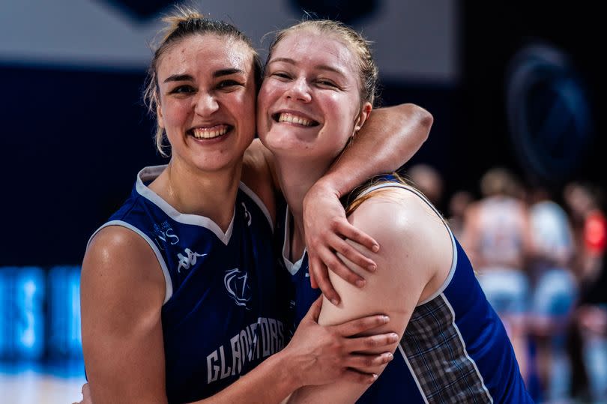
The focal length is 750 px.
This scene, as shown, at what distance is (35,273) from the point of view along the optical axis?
6402 mm

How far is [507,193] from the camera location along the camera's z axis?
19.9 ft

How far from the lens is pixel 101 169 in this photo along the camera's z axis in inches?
272

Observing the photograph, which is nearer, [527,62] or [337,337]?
[337,337]

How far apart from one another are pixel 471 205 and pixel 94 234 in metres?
5.33

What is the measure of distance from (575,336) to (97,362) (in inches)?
206

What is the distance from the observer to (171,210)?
202cm

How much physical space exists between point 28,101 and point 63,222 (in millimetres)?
1133

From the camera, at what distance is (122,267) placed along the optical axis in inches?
70.9

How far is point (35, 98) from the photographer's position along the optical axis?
265 inches

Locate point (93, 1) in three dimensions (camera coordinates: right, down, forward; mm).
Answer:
(-1980, -1892, 7035)

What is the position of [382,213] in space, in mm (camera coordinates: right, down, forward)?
(181, 27, 1713)

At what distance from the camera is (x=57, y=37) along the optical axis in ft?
22.5

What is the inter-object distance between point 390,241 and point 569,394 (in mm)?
4895

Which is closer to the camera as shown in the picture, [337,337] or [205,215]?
[337,337]

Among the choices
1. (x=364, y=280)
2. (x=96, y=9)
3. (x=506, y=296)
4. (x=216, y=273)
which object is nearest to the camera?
(x=364, y=280)

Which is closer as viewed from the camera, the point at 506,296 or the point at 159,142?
the point at 159,142

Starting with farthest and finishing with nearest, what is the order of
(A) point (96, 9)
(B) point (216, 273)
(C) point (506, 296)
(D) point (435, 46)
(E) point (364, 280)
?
1. (D) point (435, 46)
2. (A) point (96, 9)
3. (C) point (506, 296)
4. (B) point (216, 273)
5. (E) point (364, 280)

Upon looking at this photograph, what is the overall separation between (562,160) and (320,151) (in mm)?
7683

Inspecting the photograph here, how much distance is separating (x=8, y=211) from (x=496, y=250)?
4.17 m

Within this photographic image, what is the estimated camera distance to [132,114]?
7.00 meters

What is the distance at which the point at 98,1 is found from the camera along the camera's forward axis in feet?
23.1

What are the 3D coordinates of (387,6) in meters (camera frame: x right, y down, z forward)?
(0.93, -2.16, 8.25)
